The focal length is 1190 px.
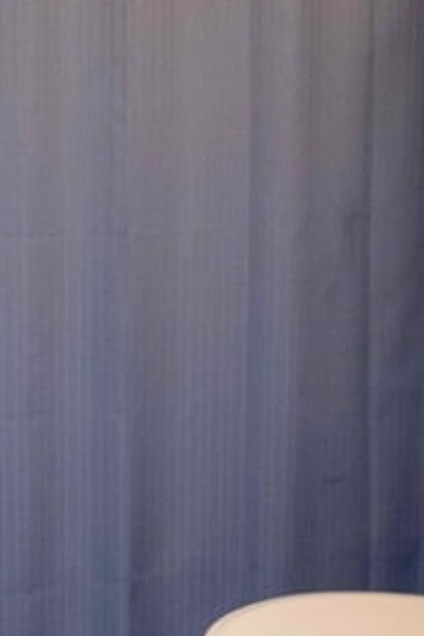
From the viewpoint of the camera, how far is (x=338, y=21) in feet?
6.81

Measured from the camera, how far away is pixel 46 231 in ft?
6.64

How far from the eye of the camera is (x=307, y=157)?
2.12m

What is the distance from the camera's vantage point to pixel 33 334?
6.75 feet

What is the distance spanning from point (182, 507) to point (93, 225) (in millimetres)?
550

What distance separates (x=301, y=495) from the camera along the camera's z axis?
7.51 feet

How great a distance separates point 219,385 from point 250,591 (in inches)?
15.9

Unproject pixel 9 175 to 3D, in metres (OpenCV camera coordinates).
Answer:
(-0.34, -0.24, 1.98)

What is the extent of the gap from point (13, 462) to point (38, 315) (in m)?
0.26

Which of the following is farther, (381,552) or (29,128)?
(381,552)

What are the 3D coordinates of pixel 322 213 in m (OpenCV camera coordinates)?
(0.20, -0.19, 2.16)

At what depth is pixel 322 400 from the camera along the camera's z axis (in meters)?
2.25

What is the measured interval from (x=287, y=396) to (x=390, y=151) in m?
0.48

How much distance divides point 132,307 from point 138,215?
16 cm

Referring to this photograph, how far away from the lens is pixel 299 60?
81.5 inches

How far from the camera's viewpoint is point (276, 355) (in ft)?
7.18

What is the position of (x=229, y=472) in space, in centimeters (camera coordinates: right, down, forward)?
(3, 27, 223)

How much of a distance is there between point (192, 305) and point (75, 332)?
21 cm

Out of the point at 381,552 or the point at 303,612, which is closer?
the point at 303,612

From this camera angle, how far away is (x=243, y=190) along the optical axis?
2106mm
